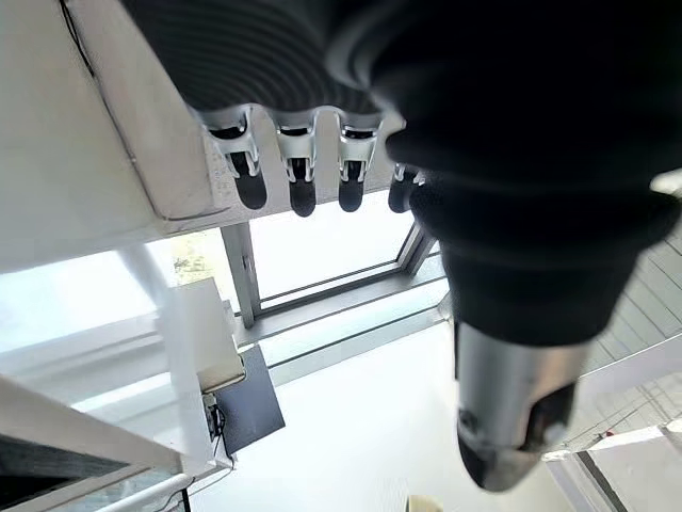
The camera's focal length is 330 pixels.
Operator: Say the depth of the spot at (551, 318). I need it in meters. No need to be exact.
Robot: 0.06
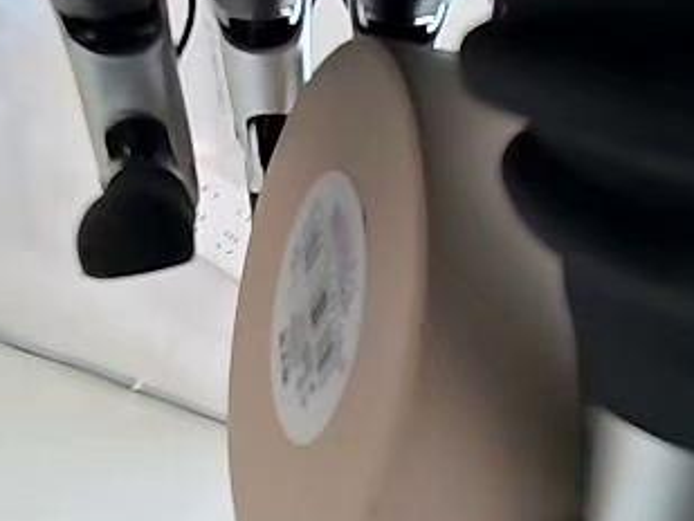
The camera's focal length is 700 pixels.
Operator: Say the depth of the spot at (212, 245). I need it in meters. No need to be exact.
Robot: 0.67
